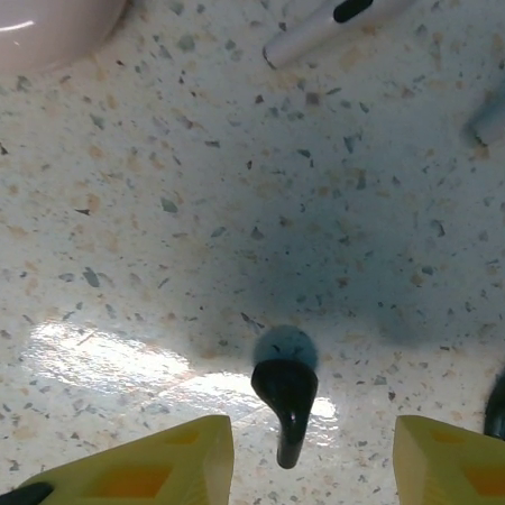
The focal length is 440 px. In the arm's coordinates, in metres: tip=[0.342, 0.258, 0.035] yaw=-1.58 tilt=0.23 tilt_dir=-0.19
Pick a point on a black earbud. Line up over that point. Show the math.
Black earbud: at (285, 393)
Where the gripper would land: (310, 405)
Error right in the picture ~ -0.006 m
Error up in the picture ~ 0.003 m
Picture right, in the arm's axes = (cos(yaw), sin(yaw)) = (cos(-1.58), sin(-1.58)) = (-0.009, -1.000)
Picture up, in the arm's axes = (-sin(yaw), cos(yaw)) = (1.000, -0.009)
Move = error right * picture right + error up * picture up = -0.006 * (-0.009, -1.000) + 0.003 * (1.000, -0.009) = (0.003, 0.006) m
Goal = tip + move = (0.342, 0.258) + (0.003, 0.006) = (0.345, 0.264) m
Length of the move = sqrt(0.003**2 + 0.006**2) = 0.007 m
Lined up already (within 0.02 m)? 0.007 < 0.02, so yes
